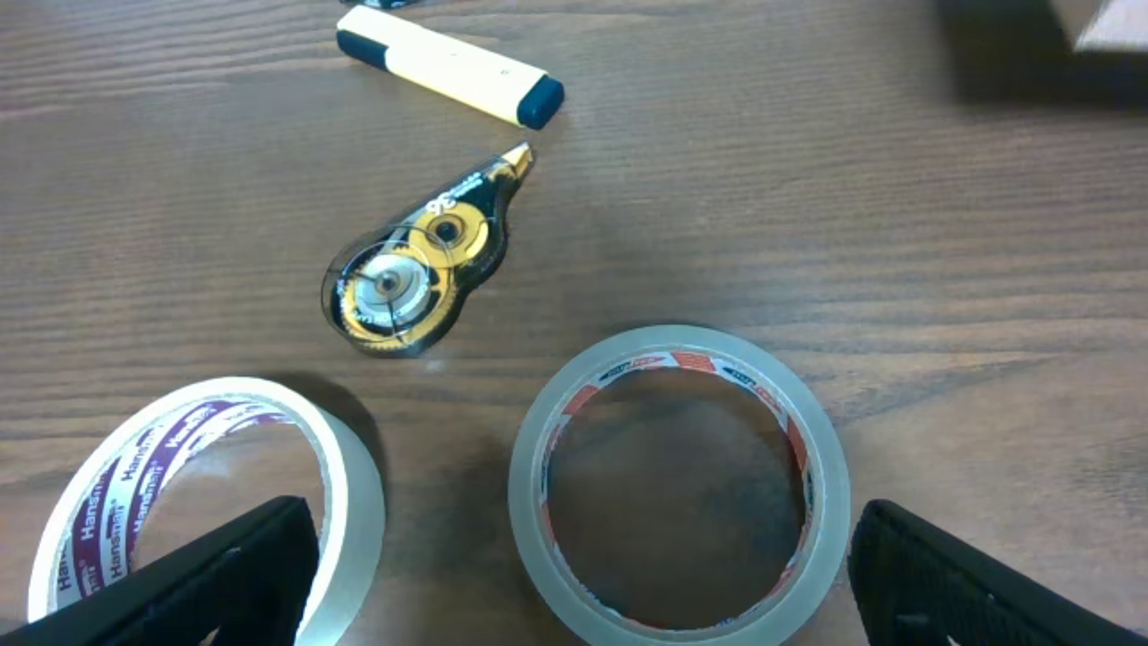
| depth at the white tape roll located at (668, 347) (centimeters) | 18.0 |
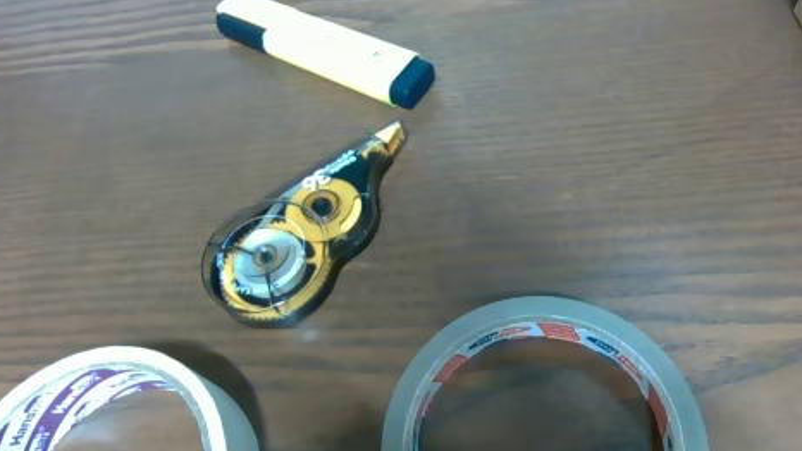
| depth at the white tape roll located at (534, 317) (centimeters) | 18.0 |
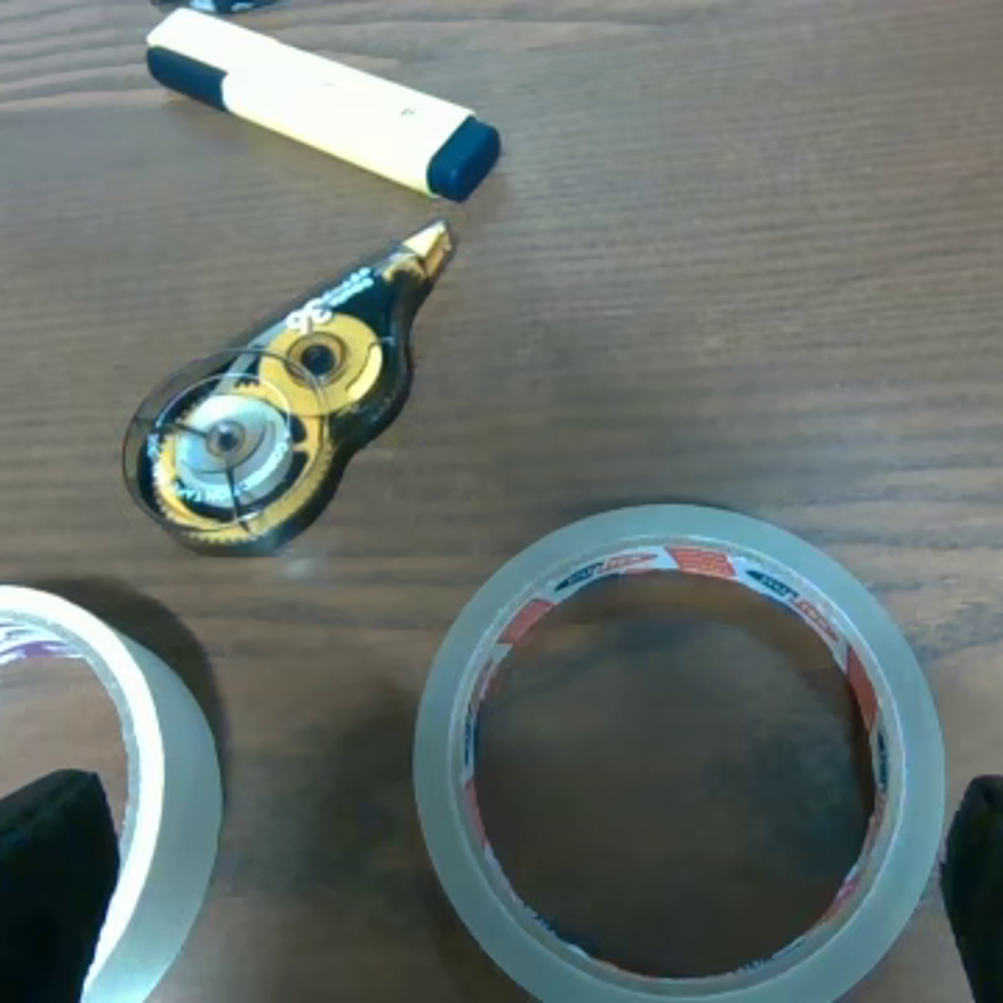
| depth at the yellow marker located at (377, 123) (centimeters) | 24.3 |
